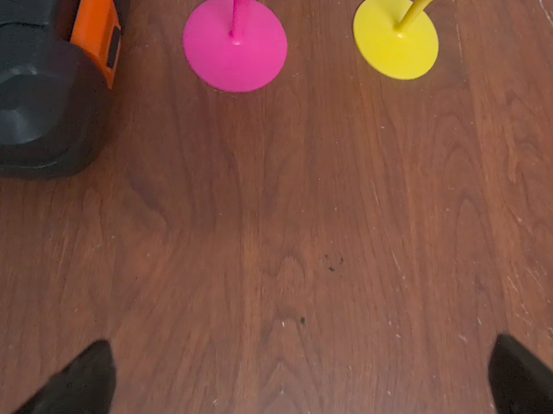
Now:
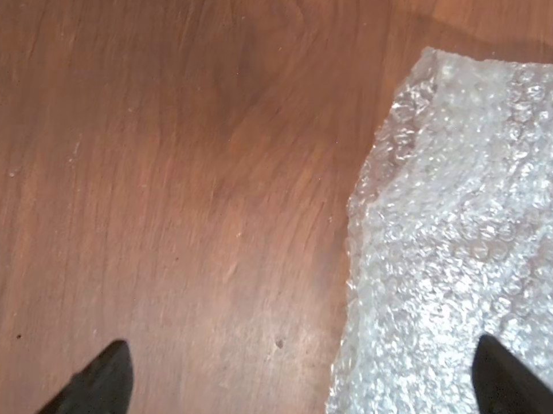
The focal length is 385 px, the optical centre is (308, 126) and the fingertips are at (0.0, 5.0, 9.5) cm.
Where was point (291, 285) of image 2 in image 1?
out of view
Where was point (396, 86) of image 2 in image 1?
[257, 259]
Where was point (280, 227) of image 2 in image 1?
out of view
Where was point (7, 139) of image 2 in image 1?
out of view
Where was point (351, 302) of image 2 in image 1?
out of view
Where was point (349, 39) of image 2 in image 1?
[209, 230]
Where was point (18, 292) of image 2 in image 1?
out of view
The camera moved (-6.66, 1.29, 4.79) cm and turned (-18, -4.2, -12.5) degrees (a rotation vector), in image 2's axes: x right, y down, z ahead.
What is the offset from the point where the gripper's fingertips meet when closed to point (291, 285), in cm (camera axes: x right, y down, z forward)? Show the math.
In image 1: out of view, so can't triangulate
Depth ≈ 19.2 cm
Right of the camera ≈ -0.8 cm
Down from the camera ≈ 7.4 cm
Offset = (right, down, depth) - fingertips = (-0.8, 7.4, 19.2) - (0.0, 5.0, 9.5) = (-0.8, 2.4, 9.7) cm
If I closed now, would that point be between the fingertips? no
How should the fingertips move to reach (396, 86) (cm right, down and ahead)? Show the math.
In image 1: (257, 259)
Lens distortion: small
With the camera's turn undone = (257, 259) rotated by (18, 4.2, 12.5) degrees = (274, 123)
Parallax in x = 274 - 396 = -122 px
Pixels from centre = 274 - 308 = -34 px
Depth = (focal length * move right - pixels from centre * move ahead) / parallax = (385 * (-6.66) - (-34) * 4.79) / (-122) = (-2564.1 - (-162.86)) / (-122) = -2401.24 / (-122) = 19.7 cm
Right of the camera = (x - centre x) * depth / focal length = (396 - 308) * 19.7 / 385 = 4.5 cm
Down from the camera = (y - centre y) * depth / focal length = (86 - 126) * 19.7 / 385 = -2.0 cm
Offset = (right, down, depth) - fingertips = (4.5, -2.0, 19.7) - (0.0, 5.0, 9.5) = (4.5, -7.0, 10.2) cm
If I closed now, would that point be between the fingertips? no
